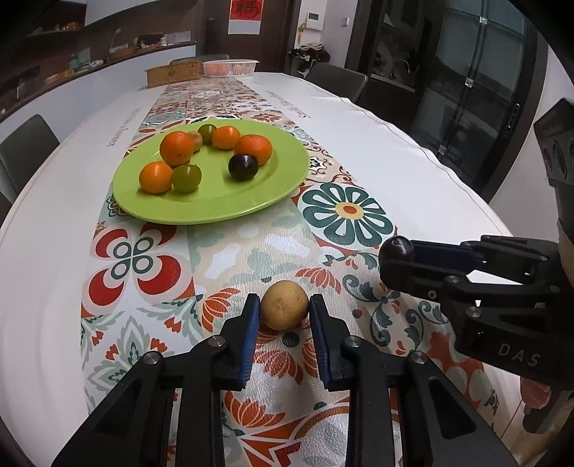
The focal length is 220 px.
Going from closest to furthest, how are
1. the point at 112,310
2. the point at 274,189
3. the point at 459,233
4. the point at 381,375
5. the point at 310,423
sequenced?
1. the point at 381,375
2. the point at 310,423
3. the point at 112,310
4. the point at 274,189
5. the point at 459,233

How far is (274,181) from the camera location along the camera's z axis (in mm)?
198

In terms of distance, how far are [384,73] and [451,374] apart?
304.5 cm

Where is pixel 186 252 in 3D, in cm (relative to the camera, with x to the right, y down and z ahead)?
(-7.4, 0.6, 15.6)

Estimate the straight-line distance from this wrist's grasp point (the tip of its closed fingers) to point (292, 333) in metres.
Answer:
0.02

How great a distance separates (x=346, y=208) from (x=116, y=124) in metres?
0.53

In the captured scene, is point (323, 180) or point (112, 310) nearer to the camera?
point (112, 310)

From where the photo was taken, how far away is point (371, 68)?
1.40 metres

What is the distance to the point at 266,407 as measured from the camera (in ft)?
0.31

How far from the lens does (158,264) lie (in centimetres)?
14.5

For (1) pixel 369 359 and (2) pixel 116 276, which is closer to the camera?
(1) pixel 369 359

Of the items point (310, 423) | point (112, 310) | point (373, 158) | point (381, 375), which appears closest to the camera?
point (381, 375)

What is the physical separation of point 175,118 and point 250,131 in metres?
0.21

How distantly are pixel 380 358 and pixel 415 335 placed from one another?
0.09 meters

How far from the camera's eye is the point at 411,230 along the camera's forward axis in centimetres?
20.4

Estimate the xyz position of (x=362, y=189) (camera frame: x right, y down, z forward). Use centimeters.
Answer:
(8.8, -6.2, 23.6)

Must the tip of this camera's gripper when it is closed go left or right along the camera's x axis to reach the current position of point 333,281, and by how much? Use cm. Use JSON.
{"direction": "right", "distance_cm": 3.6}

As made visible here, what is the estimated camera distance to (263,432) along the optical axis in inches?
3.37

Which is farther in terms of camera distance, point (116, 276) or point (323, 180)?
point (323, 180)

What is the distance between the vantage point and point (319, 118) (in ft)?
1.30

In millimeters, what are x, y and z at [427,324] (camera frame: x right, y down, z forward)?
(109, 62, 136)

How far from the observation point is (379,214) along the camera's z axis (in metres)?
0.21

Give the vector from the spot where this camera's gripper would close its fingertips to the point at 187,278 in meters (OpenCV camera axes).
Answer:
(-0.067, -0.011, 0.011)

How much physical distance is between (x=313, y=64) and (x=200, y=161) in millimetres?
2109

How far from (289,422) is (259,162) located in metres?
0.22

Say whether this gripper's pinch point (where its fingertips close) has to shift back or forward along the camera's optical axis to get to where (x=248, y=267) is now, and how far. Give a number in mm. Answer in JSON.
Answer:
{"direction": "forward", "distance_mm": 23}

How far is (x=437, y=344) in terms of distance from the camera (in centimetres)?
12.5
